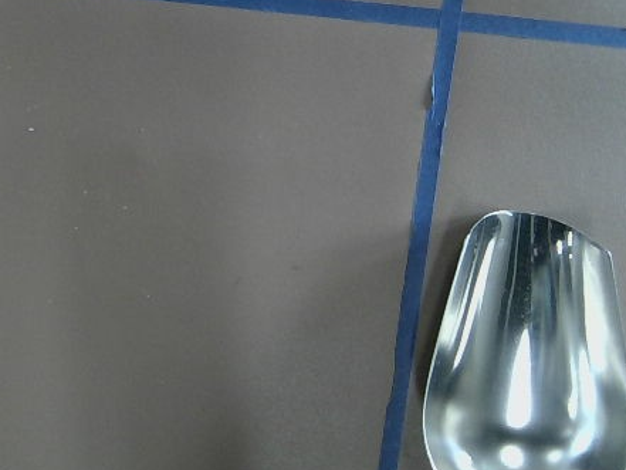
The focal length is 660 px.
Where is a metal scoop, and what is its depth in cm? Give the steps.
Location: (528, 425)
Edge pixels: (432, 361), (625, 361)
Span in pixels = 625 - 432 = 193 px
Actual span ≈ 9.5 cm
Depth = focal length × actual span / span in pixels = 660 × 9.5 / 193 = 32.5 cm
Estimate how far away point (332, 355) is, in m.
0.35
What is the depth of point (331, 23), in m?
0.34
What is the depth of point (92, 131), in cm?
35.5
